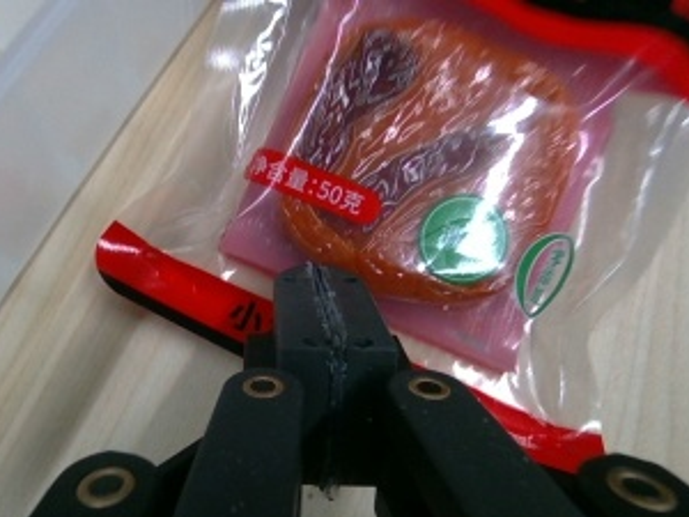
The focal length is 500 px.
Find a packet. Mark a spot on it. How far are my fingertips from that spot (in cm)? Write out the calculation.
Where the fingertips would meet: pixel (313, 309), depth ≈ 11.4 cm
Packet: pixel (451, 148), depth ≈ 11.4 cm
Ahead = object depth − fingertip depth = 11.4 − 11.4 = 0.0 cm
Right of the fingertips ≈ 3.2 cm
Down from the fingertips ≈ -3.7 cm
Distance = √(ahead² + right² + down²) = √(0.0² + 3.2² + (-3.7)²) = 4.9 cm
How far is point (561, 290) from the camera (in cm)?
12.0
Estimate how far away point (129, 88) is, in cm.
11.8
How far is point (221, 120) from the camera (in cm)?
13.3
